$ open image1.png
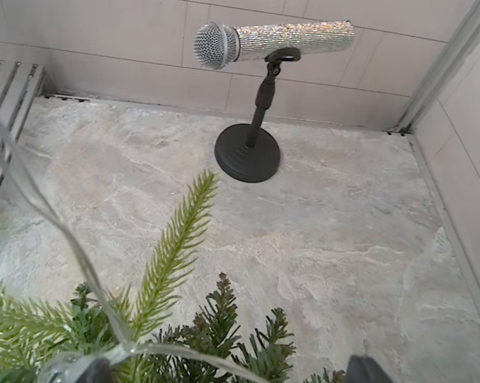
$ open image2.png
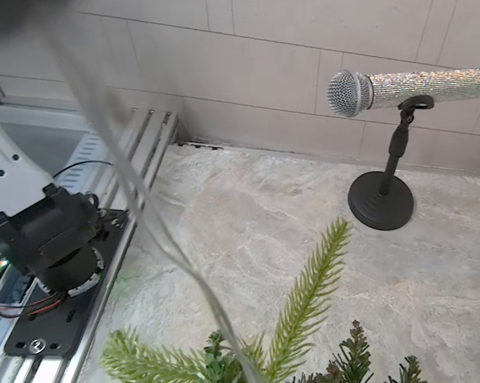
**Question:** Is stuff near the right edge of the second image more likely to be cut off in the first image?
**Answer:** no

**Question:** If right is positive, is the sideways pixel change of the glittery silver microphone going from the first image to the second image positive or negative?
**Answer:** positive

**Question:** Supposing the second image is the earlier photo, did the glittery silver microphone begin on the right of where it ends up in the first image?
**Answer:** yes

